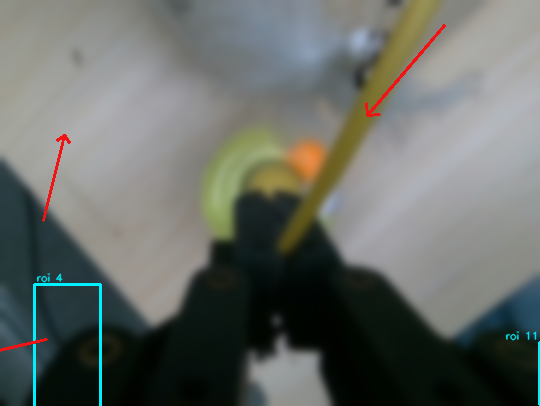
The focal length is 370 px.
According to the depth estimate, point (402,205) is 30.5 cm from the camera.
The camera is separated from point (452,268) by 31.0 cm.
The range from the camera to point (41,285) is 96.0 cm.
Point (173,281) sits 31.3 cm from the camera.
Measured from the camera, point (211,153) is 30.2 cm away.
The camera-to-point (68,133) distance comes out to 30.1 cm.
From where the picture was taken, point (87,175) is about 30.4 cm away.
